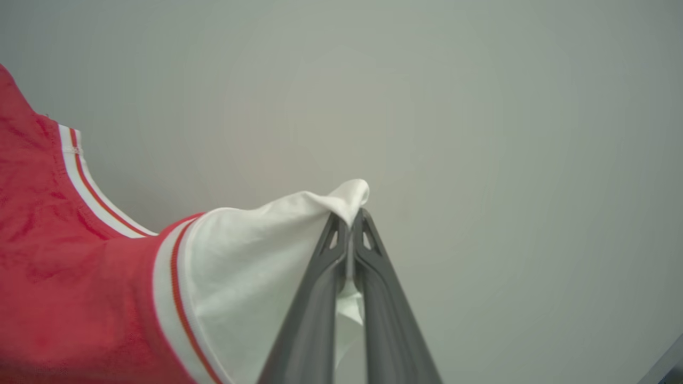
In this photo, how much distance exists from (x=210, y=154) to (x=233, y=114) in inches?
2.35

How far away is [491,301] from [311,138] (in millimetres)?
313

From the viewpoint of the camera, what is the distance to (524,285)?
329 mm

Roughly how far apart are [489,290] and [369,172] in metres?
0.219

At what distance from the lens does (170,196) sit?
34.4 cm

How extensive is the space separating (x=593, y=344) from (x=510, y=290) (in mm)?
150

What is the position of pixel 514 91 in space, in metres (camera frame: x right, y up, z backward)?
(0.200, 0.114, -0.292)

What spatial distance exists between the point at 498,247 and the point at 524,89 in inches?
7.48

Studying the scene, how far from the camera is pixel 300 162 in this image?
0.322 m

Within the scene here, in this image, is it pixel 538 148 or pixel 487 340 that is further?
pixel 487 340

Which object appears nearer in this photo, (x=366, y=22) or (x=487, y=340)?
(x=366, y=22)

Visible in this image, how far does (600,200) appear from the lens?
0.987ft

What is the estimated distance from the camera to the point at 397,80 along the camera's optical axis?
0.977 feet

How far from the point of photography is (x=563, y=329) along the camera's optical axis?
13.25 inches

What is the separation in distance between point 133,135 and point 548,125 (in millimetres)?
509

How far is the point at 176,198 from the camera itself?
1.129 ft

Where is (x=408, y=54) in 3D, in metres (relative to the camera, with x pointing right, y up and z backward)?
(0.079, 0.156, -0.295)

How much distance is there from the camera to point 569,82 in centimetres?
28.6

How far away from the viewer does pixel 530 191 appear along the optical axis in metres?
0.306

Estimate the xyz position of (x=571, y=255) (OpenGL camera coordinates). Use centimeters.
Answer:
(28.9, -8.0, -31.6)
